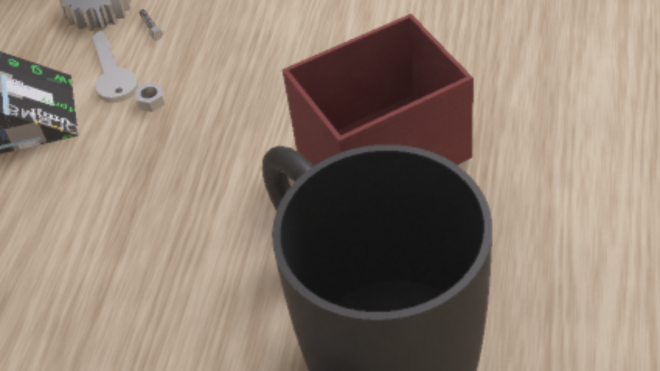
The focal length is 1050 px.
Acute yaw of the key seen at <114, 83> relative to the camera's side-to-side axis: 71°
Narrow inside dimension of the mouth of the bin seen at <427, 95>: 4.8 cm
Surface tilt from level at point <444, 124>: 90°
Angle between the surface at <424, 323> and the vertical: 0°
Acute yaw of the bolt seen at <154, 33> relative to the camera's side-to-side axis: 62°
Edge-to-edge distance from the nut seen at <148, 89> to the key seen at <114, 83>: 0.4 cm
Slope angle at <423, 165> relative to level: 89°
